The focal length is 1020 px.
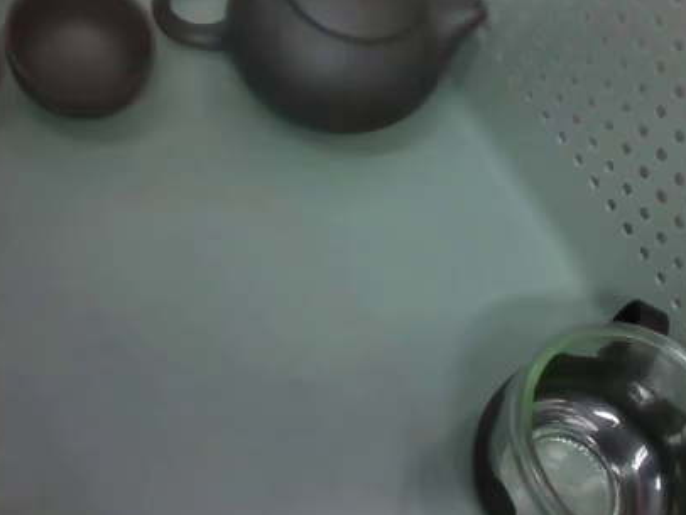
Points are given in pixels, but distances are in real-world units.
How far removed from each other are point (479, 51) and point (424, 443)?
150mm

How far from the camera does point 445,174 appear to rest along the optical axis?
389 mm

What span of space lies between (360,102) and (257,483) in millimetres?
132

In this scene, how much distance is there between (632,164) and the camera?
0.34m

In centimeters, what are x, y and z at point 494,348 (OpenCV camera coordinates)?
(5.3, 3.2, 35.7)

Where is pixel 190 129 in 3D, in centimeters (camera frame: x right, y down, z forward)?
(-5.4, -4.6, 36.2)

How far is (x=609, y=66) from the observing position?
0.34m

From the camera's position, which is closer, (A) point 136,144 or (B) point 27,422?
(B) point 27,422

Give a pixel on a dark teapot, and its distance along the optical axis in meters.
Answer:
(330, 12), 0.342 meters

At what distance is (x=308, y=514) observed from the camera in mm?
310

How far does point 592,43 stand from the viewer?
1.111 feet

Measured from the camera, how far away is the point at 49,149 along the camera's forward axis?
0.34 meters

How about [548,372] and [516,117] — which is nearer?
[548,372]

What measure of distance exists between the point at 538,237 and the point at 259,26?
130mm

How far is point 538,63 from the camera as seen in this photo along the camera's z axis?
1.190ft

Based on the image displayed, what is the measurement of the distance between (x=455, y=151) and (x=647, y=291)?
90 millimetres

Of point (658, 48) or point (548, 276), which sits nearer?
point (658, 48)

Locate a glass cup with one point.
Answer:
[626, 451]

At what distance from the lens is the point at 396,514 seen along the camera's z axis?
318mm
